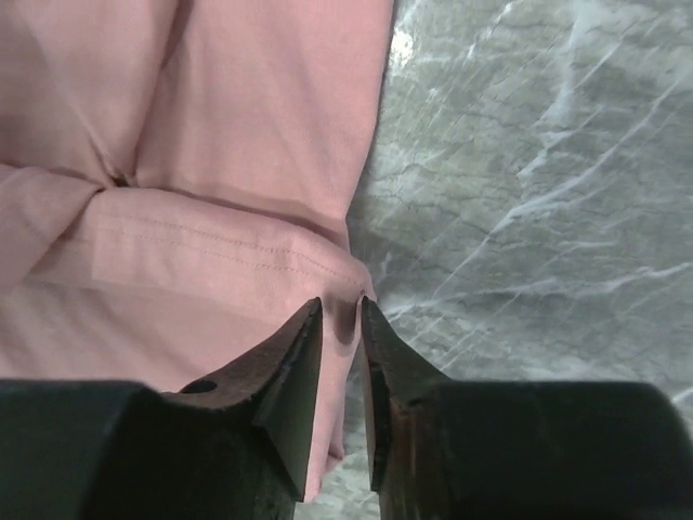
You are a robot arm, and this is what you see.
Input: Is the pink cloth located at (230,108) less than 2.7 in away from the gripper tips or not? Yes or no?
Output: no
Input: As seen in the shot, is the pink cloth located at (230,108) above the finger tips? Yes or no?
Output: yes
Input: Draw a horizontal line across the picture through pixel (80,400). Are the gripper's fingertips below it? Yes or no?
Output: no
